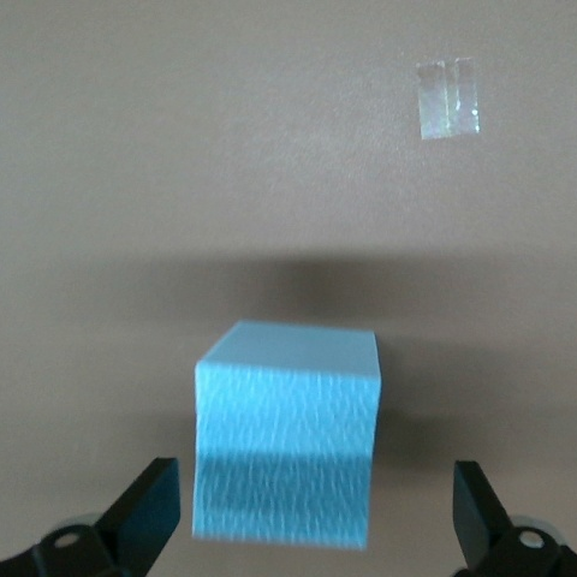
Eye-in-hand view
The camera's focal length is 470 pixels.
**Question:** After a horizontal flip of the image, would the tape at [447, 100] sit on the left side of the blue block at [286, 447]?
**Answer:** Yes.

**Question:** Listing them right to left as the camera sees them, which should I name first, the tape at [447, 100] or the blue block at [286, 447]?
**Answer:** The tape.

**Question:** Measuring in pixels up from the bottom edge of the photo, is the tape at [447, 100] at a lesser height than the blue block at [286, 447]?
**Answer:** No.

